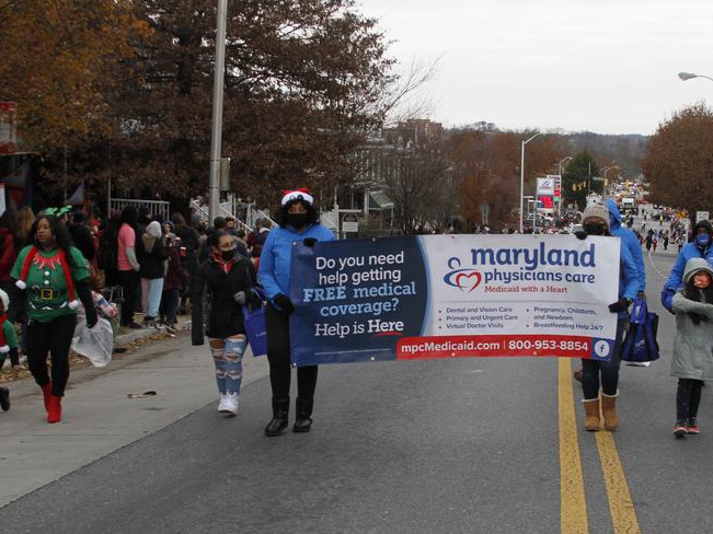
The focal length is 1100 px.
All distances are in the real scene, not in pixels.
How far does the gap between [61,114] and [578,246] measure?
982 centimetres

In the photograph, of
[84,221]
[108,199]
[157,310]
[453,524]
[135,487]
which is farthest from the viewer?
[108,199]

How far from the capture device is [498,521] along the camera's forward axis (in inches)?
239

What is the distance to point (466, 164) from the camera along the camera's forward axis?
6806 centimetres

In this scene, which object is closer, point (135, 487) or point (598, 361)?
point (135, 487)

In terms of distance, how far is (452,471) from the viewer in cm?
732

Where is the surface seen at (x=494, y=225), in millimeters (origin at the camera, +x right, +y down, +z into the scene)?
(9925, -2954, 78535)

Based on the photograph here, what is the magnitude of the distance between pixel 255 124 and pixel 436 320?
18011mm

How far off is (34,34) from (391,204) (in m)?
41.4

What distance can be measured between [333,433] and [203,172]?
18.8m

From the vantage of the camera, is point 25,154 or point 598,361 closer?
point 598,361

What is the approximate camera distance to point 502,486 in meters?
6.87

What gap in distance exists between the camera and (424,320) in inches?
346

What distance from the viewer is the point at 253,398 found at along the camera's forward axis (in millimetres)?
10606

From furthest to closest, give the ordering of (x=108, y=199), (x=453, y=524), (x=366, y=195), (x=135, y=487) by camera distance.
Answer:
(x=366, y=195) → (x=108, y=199) → (x=135, y=487) → (x=453, y=524)

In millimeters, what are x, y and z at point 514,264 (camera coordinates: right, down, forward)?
(1274, -22, 8807)

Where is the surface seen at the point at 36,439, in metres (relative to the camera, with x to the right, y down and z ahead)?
(-2.52, 1.36, 8.78)

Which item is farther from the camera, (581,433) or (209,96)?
(209,96)

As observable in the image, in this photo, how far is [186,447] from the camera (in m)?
8.31

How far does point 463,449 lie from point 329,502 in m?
1.75

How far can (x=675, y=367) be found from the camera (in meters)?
8.40

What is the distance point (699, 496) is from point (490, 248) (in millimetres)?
2904

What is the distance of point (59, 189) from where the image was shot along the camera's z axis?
27.6 meters
